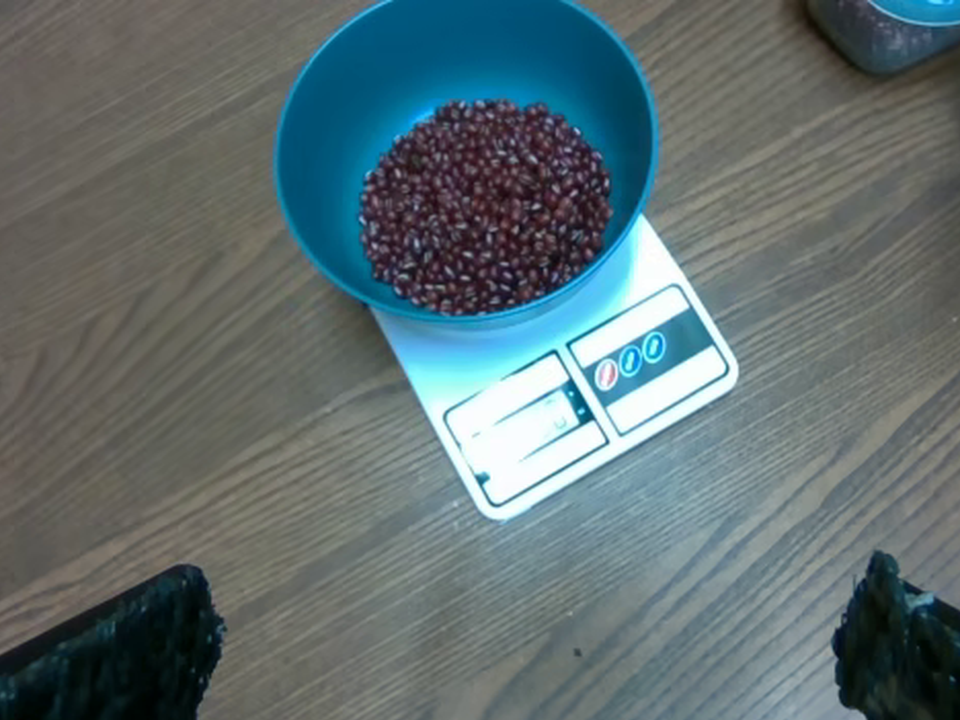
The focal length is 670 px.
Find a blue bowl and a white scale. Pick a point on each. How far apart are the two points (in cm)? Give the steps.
Blue bowl: pixel (419, 54), depth ≈ 33.2 cm
White scale: pixel (550, 390), depth ≈ 34.2 cm
Difference across the image ≈ 18.1 cm
Depth difference = 34.2 − 33.2 = 1.0 cm
Total distance = √(difference across the image² + depth difference²) = √(18.1² + 1.0²) = 18.1 cm
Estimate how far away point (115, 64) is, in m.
0.433
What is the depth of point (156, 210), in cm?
40.3
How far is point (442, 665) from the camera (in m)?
0.328
